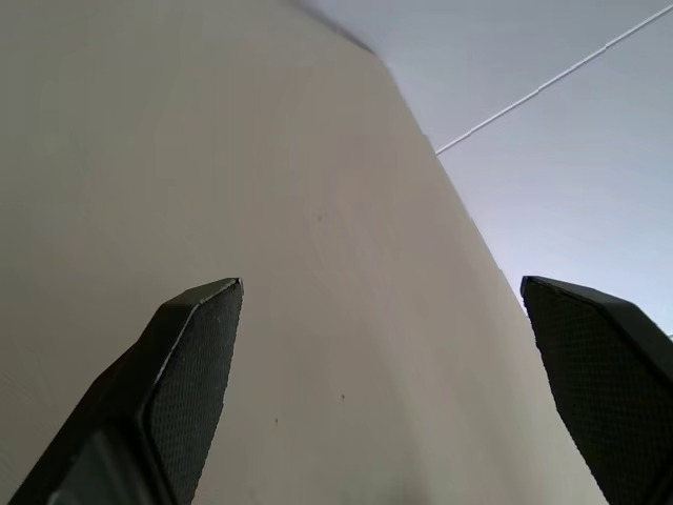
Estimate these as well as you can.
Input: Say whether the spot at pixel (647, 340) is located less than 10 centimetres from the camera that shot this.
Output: yes
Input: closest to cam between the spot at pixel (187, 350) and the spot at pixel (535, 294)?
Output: spot at pixel (187, 350)
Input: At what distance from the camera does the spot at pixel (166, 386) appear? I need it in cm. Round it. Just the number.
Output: 6
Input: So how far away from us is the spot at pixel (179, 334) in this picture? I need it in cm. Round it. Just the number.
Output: 7
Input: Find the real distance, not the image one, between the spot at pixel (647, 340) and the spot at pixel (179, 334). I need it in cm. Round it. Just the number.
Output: 7
